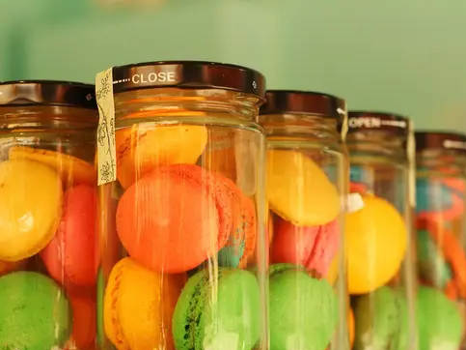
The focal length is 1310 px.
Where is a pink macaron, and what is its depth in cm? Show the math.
Pixel: (74, 240)
Edge pixels: (68, 285), (82, 185)
Apparent span = sqrt((82 - 68)^2 + (285 - 185)^2) = 101 px
Actual span: about 4.3 cm
Distance from the camera = focal length * actual span / apparent span = 1310 * 4.3 / 101 = 55.8 cm
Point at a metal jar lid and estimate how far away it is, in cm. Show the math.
Pixel: (188, 76)
Edge pixels: (113, 74), (263, 78)
Apparent span = sqrt((263 - 113)^2 + (78 - 74)^2) = 150 px
Actual span: about 6.1 cm
Distance from the camera = focal length * actual span / apparent span = 1310 * 6.1 / 150 = 53.3 cm
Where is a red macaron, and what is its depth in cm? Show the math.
Pixel: (174, 218)
Edge pixels: (121, 241), (227, 196)
Apparent span = sqrt((227 - 121)^2 + (241 - 196)^2) = 115 px
Actual span: about 4.6 cm
Distance from the camera = focal length * actual span / apparent span = 1310 * 4.6 / 115 = 52.4 cm
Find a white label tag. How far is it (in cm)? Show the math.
Pixel: (105, 128)
Edge pixels: (105, 70), (107, 182)
Apparent span = sqrt((107 - 105)^2 + (182 - 70)^2) = 112 px
Actual span: about 4.6 cm
Distance from the camera = focal length * actual span / apparent span = 1310 * 4.6 / 112 = 53.8 cm
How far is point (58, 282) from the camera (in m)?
0.552
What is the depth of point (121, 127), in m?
0.542
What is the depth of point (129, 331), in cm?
52.7
